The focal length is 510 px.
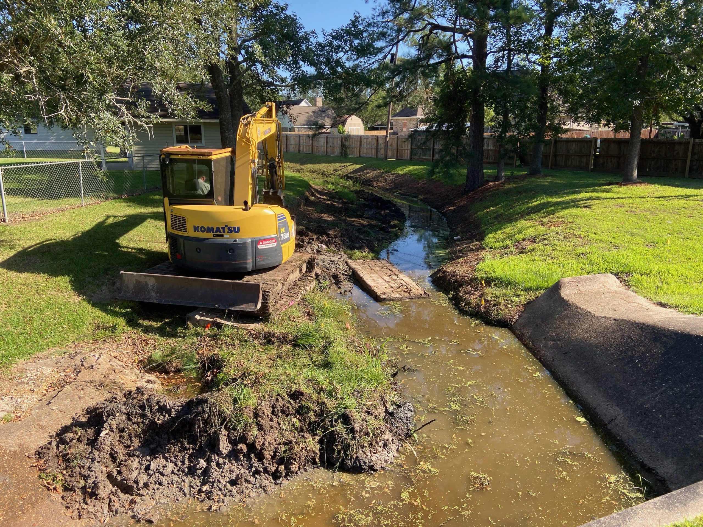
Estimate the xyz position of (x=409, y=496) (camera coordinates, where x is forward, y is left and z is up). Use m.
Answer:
(5.57, -0.64, -2.56)

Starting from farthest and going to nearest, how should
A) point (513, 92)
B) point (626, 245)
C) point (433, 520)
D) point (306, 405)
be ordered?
point (513, 92) > point (626, 245) > point (306, 405) > point (433, 520)

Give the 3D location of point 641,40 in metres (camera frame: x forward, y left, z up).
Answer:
(15.91, -9.10, 7.02)

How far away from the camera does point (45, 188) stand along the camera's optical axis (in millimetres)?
15352

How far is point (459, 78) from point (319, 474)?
17193 millimetres

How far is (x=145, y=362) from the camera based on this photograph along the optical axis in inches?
313

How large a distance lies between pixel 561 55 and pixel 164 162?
1564cm

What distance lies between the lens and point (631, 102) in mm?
16734

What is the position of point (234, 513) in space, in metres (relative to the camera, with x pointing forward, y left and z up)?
(5.25, 1.21, -2.59)

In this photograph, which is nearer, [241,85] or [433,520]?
[433,520]

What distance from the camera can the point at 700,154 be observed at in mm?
20562

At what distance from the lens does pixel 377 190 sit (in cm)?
2939

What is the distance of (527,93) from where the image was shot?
17.5m

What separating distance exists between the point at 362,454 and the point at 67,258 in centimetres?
755

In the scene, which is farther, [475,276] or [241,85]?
[241,85]

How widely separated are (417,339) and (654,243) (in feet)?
20.8

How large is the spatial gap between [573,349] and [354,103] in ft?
46.8

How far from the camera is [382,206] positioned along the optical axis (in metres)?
22.5

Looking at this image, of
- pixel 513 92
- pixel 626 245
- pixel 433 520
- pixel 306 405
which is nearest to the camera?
pixel 433 520

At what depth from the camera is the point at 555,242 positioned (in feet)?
41.2

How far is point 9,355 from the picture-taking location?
7312 millimetres

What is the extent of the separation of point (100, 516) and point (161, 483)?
0.62 metres

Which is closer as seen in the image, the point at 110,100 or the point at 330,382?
the point at 330,382
